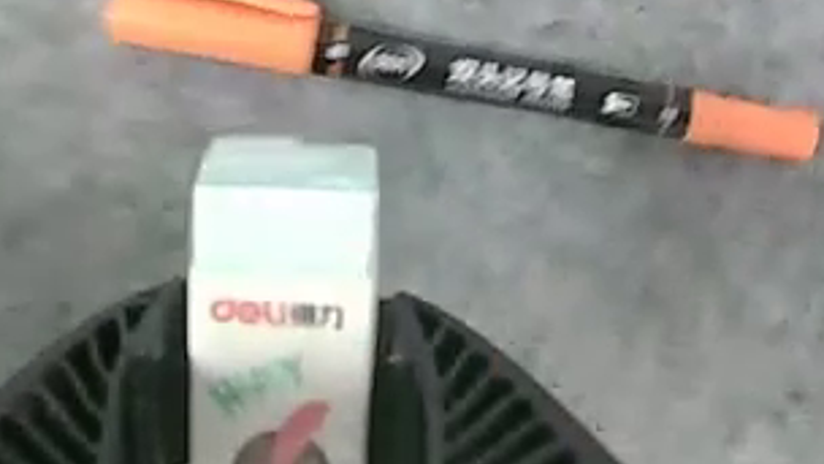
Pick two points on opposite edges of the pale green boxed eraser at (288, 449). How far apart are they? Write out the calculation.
True size ≈ 1.8 cm
Opposite edges: (191, 446), (364, 452)
Size in the image = √((364 − 191)² + (452 − 446)²) = 173 px
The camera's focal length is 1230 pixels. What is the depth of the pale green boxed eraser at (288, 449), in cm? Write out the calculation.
Distance = focal length × true size / size in the image = 1230 × 1.8 / 173 = 12.8 cm
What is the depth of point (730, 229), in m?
0.241
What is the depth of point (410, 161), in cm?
24.2
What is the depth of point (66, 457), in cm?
10.9
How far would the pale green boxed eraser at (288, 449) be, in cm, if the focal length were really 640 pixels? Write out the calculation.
Distance = focal length × true size / size in the image = 640 × 1.8 / 173 = 6.7 cm
